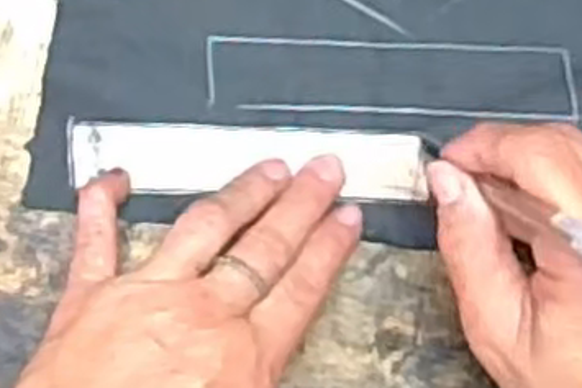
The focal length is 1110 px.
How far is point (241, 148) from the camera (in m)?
0.389
